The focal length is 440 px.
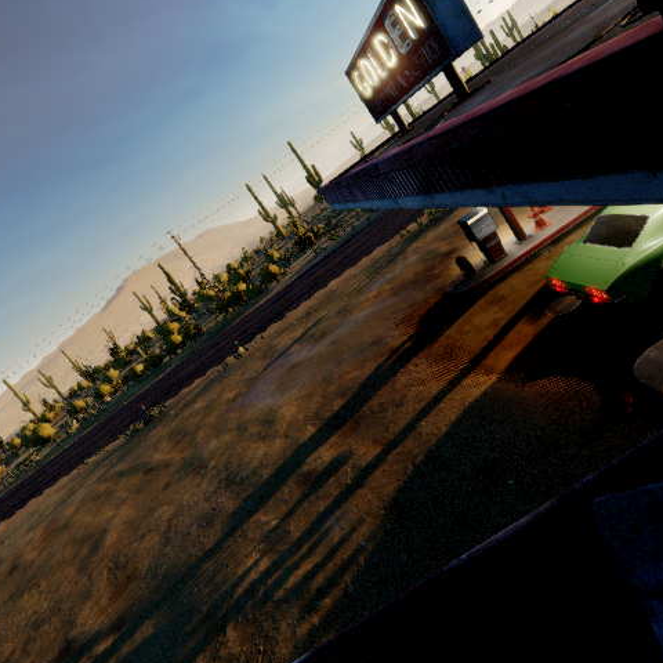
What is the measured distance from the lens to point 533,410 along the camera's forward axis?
772cm

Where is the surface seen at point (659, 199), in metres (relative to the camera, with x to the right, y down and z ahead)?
(1.62, -0.66, 2.31)

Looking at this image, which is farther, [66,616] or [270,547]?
[66,616]

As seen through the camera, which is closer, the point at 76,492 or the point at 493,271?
the point at 493,271

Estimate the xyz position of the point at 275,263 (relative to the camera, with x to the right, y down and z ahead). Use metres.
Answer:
(-6.12, -7.38, 46.37)

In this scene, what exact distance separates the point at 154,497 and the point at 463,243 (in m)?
13.9

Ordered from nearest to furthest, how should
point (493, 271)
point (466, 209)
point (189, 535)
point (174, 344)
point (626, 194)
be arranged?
point (626, 194) → point (189, 535) → point (493, 271) → point (466, 209) → point (174, 344)

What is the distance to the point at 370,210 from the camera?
33953mm

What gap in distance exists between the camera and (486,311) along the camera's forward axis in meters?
11.5

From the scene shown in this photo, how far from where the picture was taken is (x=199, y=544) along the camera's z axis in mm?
10541

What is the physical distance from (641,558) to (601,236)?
9.25m

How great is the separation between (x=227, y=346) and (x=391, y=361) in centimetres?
1663

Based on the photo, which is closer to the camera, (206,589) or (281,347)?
(206,589)

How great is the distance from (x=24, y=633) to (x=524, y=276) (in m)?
16.9

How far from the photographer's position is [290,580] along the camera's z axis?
780cm

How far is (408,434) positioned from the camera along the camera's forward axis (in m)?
9.21

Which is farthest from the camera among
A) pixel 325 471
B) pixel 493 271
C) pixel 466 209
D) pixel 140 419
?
pixel 140 419

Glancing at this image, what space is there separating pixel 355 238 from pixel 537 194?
2739cm

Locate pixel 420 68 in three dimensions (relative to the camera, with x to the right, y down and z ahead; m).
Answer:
(1.58, -4.77, 7.85)

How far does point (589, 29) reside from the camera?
442 cm

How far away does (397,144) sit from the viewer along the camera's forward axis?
9088 millimetres

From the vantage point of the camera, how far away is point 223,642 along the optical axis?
24.9 feet

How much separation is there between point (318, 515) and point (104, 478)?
15.6 meters
